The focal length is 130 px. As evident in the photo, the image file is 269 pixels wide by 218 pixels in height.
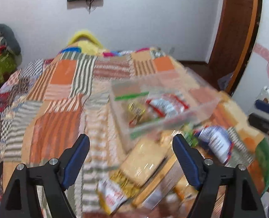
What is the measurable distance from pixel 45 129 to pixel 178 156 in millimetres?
352

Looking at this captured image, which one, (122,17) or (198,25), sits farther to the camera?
(198,25)

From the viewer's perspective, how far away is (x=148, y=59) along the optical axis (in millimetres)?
690

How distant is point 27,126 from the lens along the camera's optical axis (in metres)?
0.303

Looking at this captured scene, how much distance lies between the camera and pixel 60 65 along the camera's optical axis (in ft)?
1.832

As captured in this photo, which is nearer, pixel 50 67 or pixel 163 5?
pixel 50 67

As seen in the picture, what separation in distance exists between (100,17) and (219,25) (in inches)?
74.54

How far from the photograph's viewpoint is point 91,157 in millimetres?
239

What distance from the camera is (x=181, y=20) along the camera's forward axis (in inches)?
55.51

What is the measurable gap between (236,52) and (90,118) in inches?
83.13

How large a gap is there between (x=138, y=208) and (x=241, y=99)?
1422 mm

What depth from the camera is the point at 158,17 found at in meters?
1.314

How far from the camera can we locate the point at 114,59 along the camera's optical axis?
66.6 cm

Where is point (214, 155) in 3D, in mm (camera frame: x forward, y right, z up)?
(208, 158, -94)

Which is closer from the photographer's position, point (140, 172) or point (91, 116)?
point (140, 172)

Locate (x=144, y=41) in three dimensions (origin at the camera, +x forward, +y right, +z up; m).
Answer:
(1.539, 0.142, 0.892)

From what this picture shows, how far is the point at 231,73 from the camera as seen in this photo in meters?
1.337
